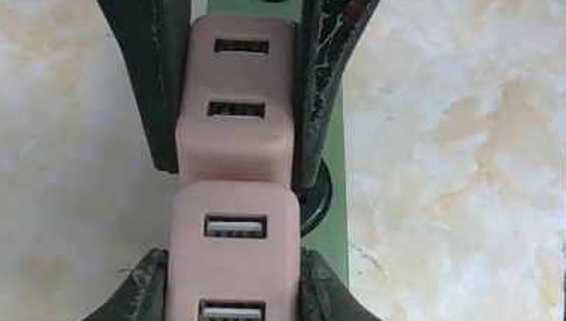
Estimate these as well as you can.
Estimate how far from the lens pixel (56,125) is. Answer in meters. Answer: about 0.236m
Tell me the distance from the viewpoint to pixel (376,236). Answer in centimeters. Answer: about 22.6cm
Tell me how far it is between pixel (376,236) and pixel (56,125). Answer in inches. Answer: about 4.9in
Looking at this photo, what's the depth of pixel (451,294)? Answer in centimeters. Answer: about 21.7cm
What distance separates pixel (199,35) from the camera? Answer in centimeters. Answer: about 14.8cm
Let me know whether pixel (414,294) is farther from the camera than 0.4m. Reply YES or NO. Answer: NO
